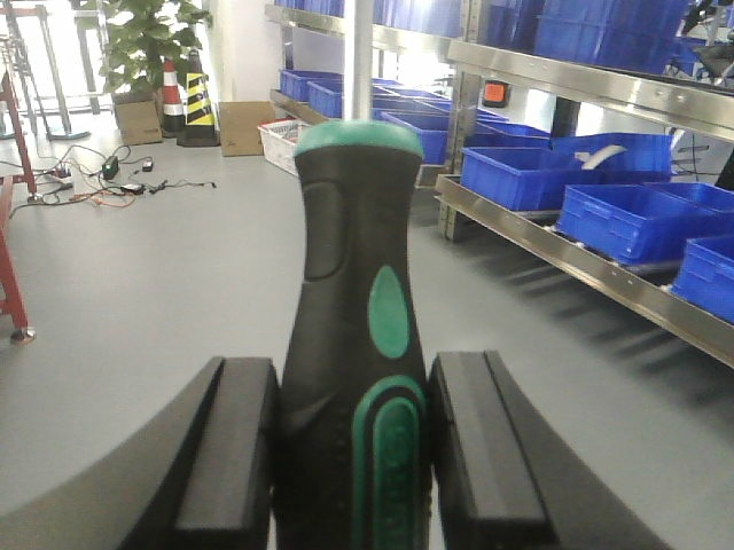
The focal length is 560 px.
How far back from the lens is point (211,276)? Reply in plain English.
Depth: 2.31 m.
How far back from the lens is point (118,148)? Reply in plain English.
Depth: 3.72 m.
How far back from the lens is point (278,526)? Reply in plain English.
Depth: 0.10 m.
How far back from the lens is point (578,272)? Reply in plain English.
Depth: 1.83 m.
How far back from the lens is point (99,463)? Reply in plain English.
Depth: 0.08 m.
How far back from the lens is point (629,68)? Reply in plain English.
Depth: 2.18 m.
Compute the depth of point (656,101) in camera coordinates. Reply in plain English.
That's 1.48 m.
